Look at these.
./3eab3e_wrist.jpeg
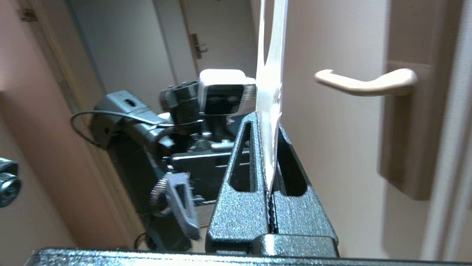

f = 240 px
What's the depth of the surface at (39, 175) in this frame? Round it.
Approximately 1.22 meters.

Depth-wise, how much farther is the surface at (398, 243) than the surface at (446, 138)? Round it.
Just about 0.13 meters.

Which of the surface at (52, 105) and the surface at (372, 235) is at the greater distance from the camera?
I think the surface at (52, 105).

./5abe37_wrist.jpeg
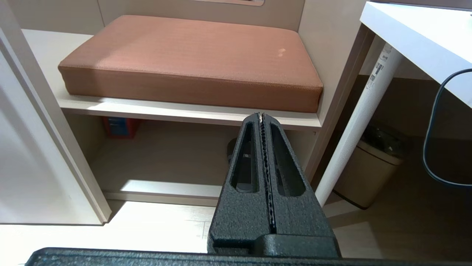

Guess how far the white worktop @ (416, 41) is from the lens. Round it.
It's about 0.30 meters away.

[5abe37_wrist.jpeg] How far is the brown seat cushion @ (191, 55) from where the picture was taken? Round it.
0.67 meters, roughly.

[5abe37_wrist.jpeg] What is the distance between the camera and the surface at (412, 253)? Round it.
That's 0.81 meters.

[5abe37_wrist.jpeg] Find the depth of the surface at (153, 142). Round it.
Around 1.01 meters.

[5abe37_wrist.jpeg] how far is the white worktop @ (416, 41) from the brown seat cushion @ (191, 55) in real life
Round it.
My estimate is 0.52 meters.

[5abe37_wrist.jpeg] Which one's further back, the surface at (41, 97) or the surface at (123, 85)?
Probably the surface at (123, 85).

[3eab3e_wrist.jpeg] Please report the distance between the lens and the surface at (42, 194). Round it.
It's about 1.25 meters away.

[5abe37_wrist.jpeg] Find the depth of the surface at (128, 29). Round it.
Close to 0.77 meters.

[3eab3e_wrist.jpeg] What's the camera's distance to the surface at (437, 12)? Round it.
Close to 0.21 meters.

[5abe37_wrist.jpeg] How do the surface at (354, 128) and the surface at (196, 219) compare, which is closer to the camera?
That's the surface at (354, 128).

